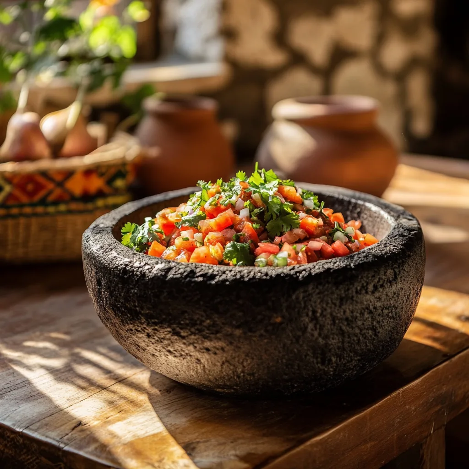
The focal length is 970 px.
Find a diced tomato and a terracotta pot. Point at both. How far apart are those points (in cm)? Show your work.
Diced tomato: at (203, 256), depth: about 62.7 cm
Terracotta pot: at (329, 143), depth: about 101.6 cm
Difference in the image plane: about 16.2 cm
Depth difference = 101.6 - 62.7 = 38.9 cm
Straight-line distance = sqrt(difference in the image plane^2 + depth difference^2) = sqrt(16.2^2 + 38.9^2) = 42.1 cm
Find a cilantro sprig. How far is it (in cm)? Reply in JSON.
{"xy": [140, 234], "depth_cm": 66.9}
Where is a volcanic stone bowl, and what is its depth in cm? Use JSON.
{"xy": [260, 305], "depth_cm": 58.1}
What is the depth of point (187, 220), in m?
0.663
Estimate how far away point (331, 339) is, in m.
0.596
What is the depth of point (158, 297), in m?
0.593
